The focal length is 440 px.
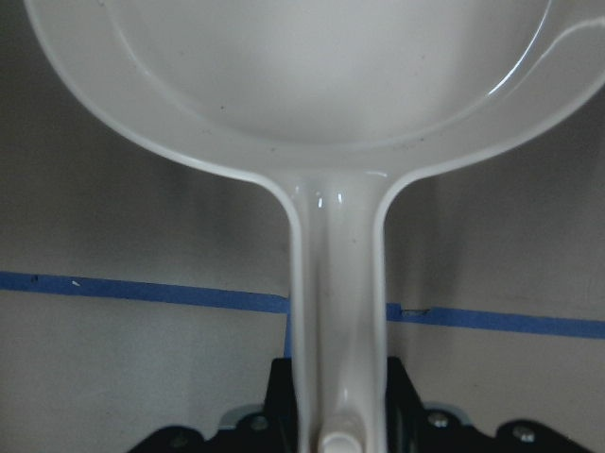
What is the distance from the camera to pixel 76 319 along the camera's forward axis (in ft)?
0.757

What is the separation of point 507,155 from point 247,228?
133mm

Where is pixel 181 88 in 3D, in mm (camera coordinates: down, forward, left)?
(-59, 185, 52)

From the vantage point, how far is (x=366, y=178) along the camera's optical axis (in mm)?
145

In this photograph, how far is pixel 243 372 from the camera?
0.768 feet

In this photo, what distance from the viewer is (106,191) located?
21.9 cm

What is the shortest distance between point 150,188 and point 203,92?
0.197 feet

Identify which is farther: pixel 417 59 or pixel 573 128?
pixel 573 128

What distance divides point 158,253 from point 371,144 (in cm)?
12.1

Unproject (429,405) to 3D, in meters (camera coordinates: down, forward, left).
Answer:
(0.093, 0.230, -0.066)

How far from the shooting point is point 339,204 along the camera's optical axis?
0.142 metres

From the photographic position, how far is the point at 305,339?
133 millimetres

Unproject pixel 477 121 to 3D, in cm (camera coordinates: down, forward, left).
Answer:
(-4.2, 17.3, -6.9)

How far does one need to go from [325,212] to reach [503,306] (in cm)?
13.6

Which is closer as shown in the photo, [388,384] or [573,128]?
[388,384]

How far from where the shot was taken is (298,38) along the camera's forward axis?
18.7cm

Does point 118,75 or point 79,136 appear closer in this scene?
point 118,75

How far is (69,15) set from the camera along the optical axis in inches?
6.10

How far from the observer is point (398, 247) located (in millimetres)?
222

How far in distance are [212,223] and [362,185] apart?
10.1cm

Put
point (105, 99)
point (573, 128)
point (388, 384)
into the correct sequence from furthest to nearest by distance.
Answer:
point (573, 128) → point (105, 99) → point (388, 384)

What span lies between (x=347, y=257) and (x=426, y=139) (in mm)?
69

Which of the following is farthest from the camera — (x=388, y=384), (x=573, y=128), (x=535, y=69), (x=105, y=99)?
(x=573, y=128)
